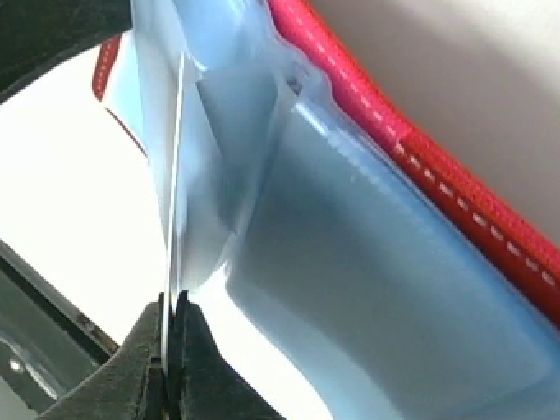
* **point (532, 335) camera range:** 10.5 cm
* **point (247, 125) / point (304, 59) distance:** 1.8 cm
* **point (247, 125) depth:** 12.9 cm
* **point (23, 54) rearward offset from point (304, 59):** 4.1 cm
